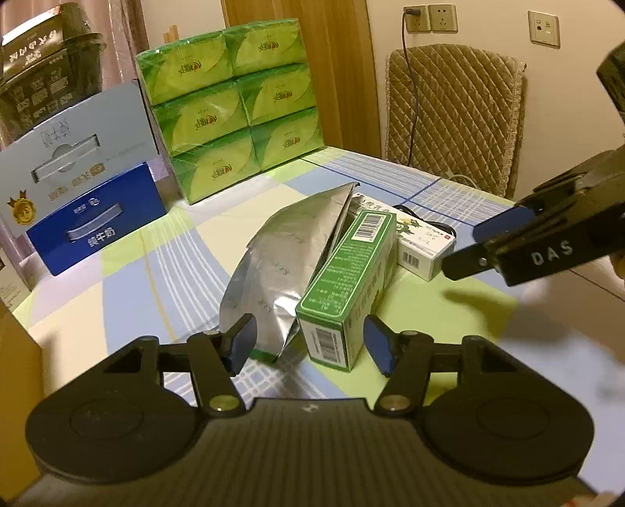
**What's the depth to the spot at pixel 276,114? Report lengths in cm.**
42.4 centimeters

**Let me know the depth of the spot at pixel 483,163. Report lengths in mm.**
636 millimeters

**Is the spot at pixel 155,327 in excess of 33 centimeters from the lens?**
nope

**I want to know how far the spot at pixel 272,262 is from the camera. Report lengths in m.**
0.208 meters

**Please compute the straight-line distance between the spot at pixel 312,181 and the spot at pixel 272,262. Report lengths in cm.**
22.8 centimeters

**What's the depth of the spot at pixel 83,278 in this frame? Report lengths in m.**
0.301 meters

